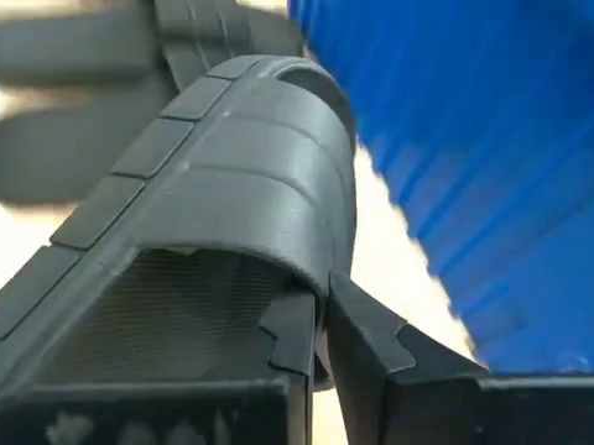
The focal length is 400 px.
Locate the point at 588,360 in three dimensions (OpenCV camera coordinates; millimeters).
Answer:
(140, 66, 195)

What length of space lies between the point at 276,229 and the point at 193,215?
0.066ft

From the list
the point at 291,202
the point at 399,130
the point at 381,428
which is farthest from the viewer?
the point at 399,130

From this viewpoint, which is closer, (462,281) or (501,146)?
(501,146)

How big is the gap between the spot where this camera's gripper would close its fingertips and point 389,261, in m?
0.20

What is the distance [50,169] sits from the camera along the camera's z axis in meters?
0.27

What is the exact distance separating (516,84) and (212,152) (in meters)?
0.16

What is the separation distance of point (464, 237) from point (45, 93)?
1.092ft

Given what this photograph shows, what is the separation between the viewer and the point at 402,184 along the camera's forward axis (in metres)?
0.31

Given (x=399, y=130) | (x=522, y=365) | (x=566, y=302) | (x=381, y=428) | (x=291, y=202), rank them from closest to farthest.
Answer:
(x=381, y=428), (x=291, y=202), (x=566, y=302), (x=522, y=365), (x=399, y=130)

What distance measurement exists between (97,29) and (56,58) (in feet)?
0.15

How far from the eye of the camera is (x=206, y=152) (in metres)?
0.11

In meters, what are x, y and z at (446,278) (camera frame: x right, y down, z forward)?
(0.106, 0.040, 0.289)

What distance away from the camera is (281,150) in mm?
114

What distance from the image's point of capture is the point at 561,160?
0.589ft

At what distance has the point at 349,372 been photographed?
0.08 meters

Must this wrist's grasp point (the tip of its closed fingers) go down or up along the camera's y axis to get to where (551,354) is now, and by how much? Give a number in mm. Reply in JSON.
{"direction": "down", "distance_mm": 53}

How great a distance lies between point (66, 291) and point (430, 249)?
259 millimetres

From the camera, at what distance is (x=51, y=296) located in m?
0.09

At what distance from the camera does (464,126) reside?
231 mm

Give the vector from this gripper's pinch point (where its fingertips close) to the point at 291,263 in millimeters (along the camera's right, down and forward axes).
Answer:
(-10, -8, -18)

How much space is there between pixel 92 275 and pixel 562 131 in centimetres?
18.9

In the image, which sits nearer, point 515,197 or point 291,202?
point 291,202

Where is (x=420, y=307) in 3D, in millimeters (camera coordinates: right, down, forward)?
(85, 59, 282)

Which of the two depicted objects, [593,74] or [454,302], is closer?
[593,74]

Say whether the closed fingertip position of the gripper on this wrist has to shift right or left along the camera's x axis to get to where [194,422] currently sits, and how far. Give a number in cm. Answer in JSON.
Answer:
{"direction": "left", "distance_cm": 1.8}

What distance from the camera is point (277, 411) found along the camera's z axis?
35 millimetres
